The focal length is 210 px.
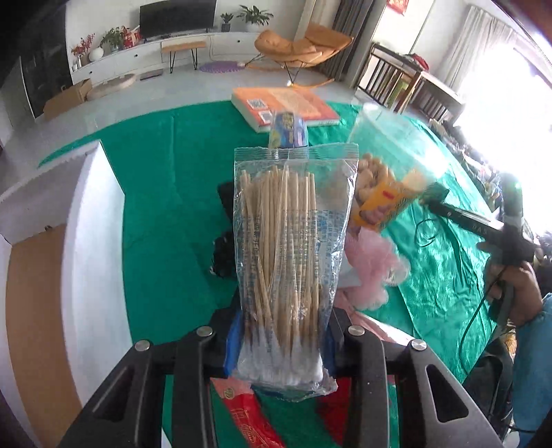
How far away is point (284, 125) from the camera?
30.2 cm

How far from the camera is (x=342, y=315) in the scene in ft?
0.289

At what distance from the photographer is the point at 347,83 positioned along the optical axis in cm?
202.9

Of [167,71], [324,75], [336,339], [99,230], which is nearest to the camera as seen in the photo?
[336,339]

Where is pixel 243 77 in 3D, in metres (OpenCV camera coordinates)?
(-0.352, -1.595, 1.663)

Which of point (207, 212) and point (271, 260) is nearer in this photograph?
point (271, 260)

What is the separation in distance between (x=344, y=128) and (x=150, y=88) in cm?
206.2

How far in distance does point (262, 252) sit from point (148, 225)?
223mm

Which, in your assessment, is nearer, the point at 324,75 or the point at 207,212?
the point at 207,212

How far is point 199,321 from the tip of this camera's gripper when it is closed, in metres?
0.126

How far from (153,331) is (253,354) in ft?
0.554

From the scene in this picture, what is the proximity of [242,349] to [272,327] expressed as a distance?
0.060 feet

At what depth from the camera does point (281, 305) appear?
3.47 inches

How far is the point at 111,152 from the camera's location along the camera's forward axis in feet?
0.939

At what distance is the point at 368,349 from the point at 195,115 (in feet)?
1.552

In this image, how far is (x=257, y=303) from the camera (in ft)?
0.296

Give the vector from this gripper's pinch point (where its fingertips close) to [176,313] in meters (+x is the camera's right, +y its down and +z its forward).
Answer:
(-0.111, 0.049, 0.073)

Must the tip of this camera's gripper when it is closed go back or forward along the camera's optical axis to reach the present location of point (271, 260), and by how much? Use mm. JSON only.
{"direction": "back", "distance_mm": 40}

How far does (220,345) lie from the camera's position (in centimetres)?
6.9

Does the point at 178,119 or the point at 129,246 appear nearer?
the point at 129,246

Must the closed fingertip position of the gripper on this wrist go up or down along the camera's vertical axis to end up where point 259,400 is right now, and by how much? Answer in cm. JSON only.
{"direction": "down", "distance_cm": 13.9}

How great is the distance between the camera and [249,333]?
0.293 ft

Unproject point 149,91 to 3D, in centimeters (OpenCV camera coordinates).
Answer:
(-121.2, -136.1, 137.0)

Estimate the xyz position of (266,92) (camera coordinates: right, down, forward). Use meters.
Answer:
(-0.028, -0.332, 0.410)

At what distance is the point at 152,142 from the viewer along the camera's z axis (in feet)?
1.029

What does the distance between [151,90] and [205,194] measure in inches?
80.48

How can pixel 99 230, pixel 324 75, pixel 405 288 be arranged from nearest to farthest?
pixel 99 230 < pixel 405 288 < pixel 324 75
